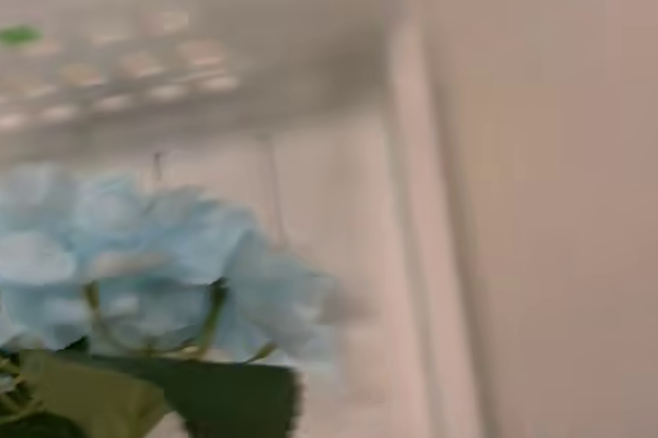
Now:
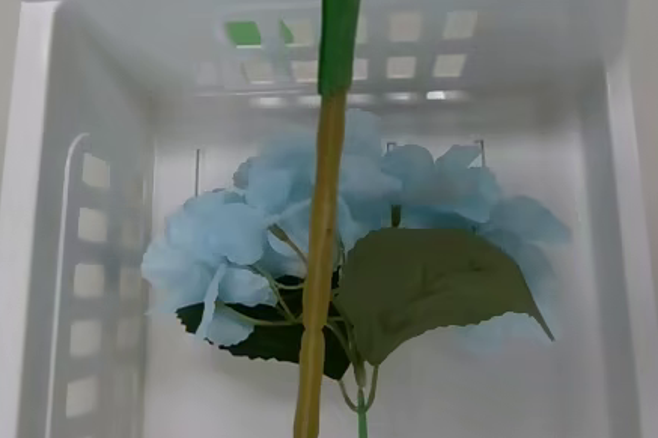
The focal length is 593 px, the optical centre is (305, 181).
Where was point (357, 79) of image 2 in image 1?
[96, 83]
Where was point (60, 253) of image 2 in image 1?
out of view
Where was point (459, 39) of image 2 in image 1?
[184, 28]
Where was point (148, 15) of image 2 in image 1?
out of view
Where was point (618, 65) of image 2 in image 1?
[403, 25]
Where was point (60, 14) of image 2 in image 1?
out of view
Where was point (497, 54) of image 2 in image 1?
[249, 34]
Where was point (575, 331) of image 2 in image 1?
[397, 351]
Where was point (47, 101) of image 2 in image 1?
out of view
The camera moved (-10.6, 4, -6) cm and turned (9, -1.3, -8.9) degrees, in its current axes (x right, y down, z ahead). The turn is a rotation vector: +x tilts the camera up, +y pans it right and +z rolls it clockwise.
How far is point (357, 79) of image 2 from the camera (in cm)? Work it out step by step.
Same point in image 1: (96, 83)
Lens distortion: small
Corrected for the turn = (96, 83) rotated by (-9, 1.3, 8.9) degrees = (125, 148)
Shift in x = 125 − 357 = -232 px
Pixels from centre = 125 − 305 = -180 px
Depth = (focal length × move right − pixels from centre × move ahead) / shift = (593 × (-10.6) − (-180) × (-6)) / (-232) = (-6285.8 − 1080) / (-232) = -7365.8 / (-232) = 31.7 cm
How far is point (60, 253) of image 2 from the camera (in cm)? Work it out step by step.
Same point in image 1: out of view, so can't triangulate
Estimated depth ≈ 24.5 cm
